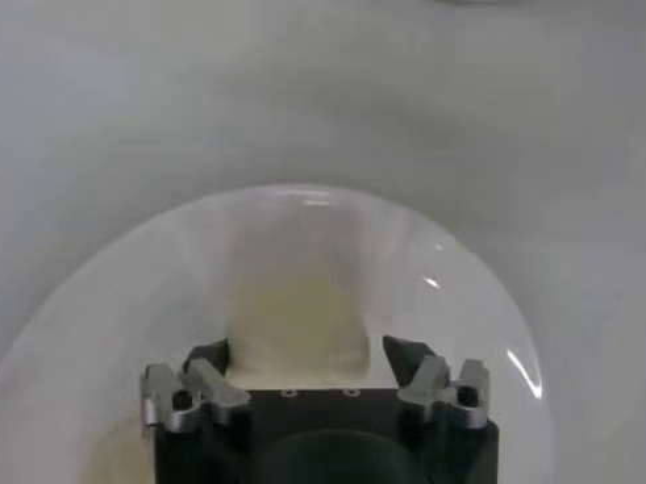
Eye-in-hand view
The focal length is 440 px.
Query: Hey, which is nearer the camera, the surface at <209, 45> or the surface at <87, 299>?
Result: the surface at <87, 299>
Query: What's the straight distance from the surface at <209, 45> over to the surface at <416, 153> in cm?
Result: 13.3 centimetres
Query: Measure the surface at <219, 125> to the surface at <87, 299>, straight line. Report lengths in cm.
Result: 11.2 centimetres
Query: the surface at <372, 411> or the surface at <565, 216> nearer to camera
Result: the surface at <372, 411>
